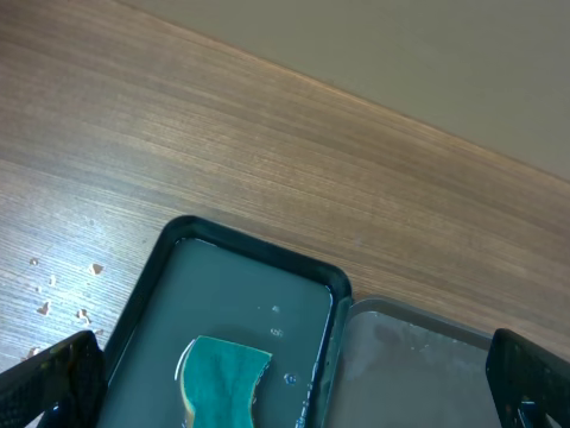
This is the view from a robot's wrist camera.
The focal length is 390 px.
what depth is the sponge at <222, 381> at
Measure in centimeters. 32.3 centimeters
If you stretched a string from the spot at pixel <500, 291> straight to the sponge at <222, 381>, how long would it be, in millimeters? 328 millimeters
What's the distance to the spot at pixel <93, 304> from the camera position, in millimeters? 354 millimeters
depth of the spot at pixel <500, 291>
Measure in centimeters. 43.8 centimeters
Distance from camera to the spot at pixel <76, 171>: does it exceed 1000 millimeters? no
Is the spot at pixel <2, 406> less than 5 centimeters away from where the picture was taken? no
